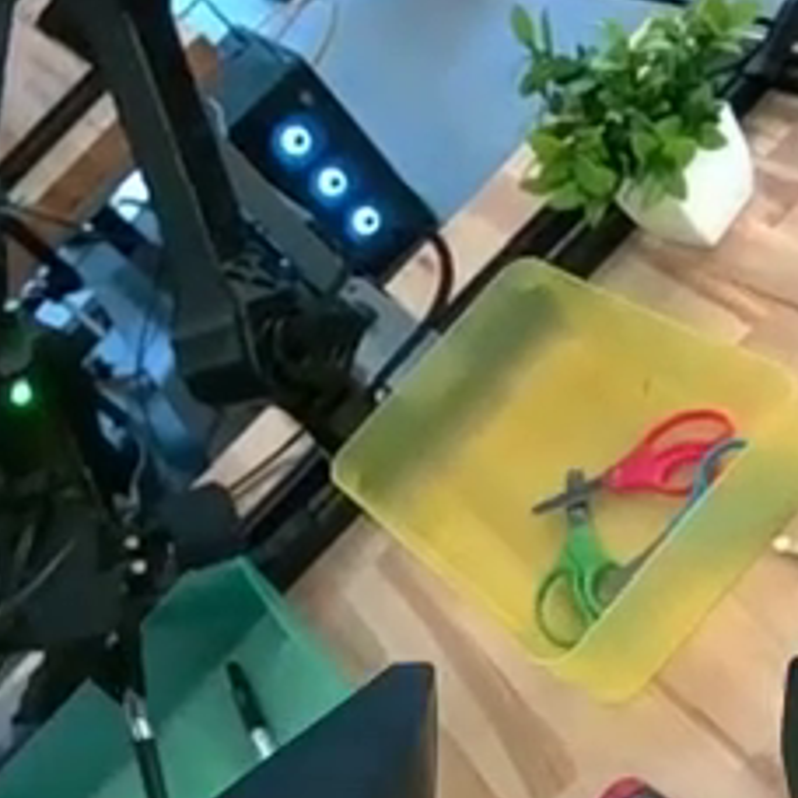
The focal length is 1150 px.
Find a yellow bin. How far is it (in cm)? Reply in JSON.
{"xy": [558, 372], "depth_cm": 74.7}
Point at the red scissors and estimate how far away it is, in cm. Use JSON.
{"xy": [691, 432], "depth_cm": 64.7}
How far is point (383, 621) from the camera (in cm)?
71.2
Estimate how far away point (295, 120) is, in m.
2.29
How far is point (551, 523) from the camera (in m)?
0.67
